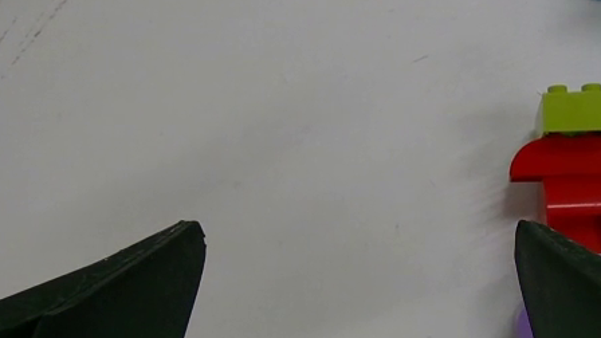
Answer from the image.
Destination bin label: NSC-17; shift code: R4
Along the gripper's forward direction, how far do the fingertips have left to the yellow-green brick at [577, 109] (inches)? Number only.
3.8
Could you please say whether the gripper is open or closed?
The gripper is open, with its two dark fingers spread apart.
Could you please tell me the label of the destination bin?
The destination bin label is NSC-17.
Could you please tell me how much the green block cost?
Sorry, the photo can't show that.
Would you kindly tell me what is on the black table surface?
The surface is actually whitish-grey, not black.
